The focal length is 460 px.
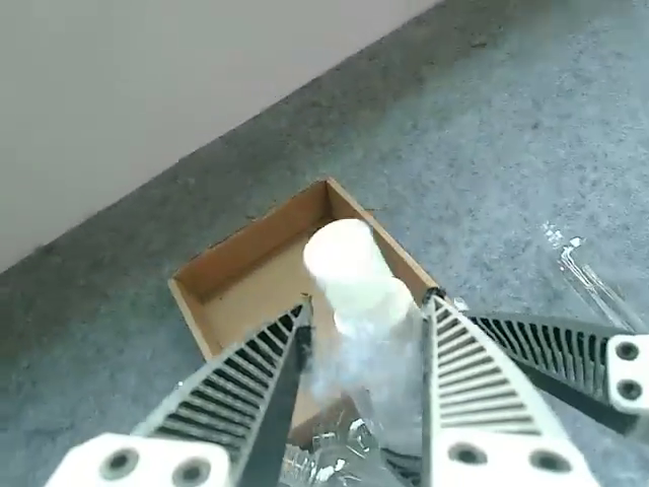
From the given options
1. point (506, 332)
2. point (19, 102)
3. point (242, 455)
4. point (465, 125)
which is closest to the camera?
point (242, 455)

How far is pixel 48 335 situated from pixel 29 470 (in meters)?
0.107

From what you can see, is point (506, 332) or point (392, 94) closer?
point (506, 332)

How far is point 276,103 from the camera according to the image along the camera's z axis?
19.61 inches

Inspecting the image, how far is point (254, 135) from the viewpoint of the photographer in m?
0.476

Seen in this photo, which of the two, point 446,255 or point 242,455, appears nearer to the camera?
point 242,455

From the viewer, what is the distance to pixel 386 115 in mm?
455

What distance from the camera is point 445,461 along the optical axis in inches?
2.82

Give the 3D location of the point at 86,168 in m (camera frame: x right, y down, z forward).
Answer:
(-0.220, -0.068, 0.427)

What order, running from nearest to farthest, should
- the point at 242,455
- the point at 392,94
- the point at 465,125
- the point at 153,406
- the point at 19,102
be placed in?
the point at 242,455 < the point at 153,406 < the point at 19,102 < the point at 465,125 < the point at 392,94

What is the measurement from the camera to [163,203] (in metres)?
0.447

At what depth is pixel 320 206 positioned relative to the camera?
1.255ft

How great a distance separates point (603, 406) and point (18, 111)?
16.86 inches

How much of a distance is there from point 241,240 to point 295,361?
25.2 centimetres

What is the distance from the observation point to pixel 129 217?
0.445 meters

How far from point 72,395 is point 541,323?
13.57 inches

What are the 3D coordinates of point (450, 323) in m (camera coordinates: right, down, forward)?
(0.031, 0.019, 0.111)

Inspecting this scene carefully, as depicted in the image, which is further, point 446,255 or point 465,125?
point 465,125

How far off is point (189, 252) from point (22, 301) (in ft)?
0.514

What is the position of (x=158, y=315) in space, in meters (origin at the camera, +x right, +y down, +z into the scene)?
(-0.136, 0.060, 0.377)

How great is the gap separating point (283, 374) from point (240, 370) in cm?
1.0

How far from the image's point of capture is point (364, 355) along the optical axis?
0.123 meters

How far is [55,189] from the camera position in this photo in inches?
16.65
